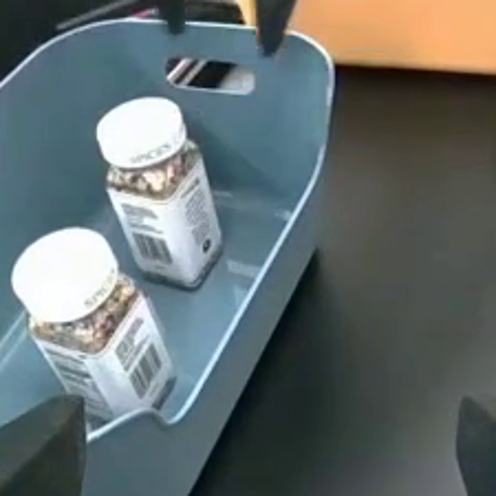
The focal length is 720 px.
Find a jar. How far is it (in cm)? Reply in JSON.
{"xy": [93, 322], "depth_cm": 31.5}
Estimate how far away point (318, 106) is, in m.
0.382
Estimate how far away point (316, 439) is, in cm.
35.7
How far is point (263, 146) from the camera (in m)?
0.437
